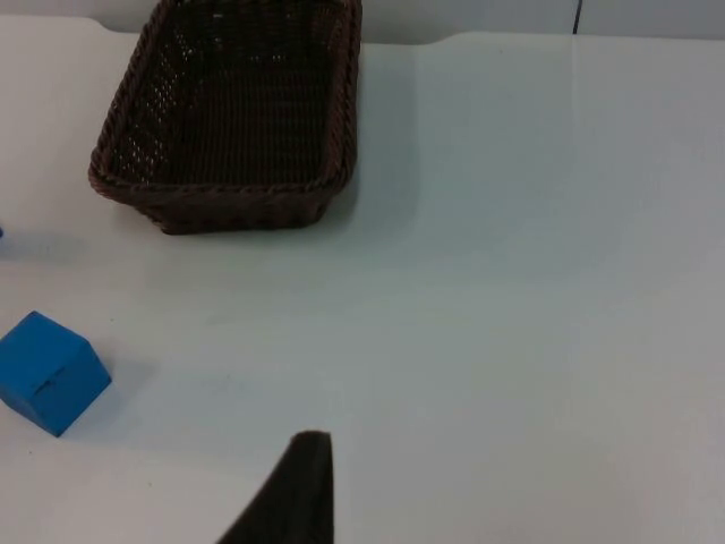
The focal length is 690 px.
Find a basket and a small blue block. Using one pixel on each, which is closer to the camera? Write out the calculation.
Basket: at (230, 130), depth ≈ 64.2 cm
Small blue block: at (53, 374), depth ≈ 42.0 cm
Depths: 42.0 < 64.2
Answer: small blue block
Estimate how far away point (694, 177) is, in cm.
57.3
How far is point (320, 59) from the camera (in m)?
0.705
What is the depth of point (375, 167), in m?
0.602
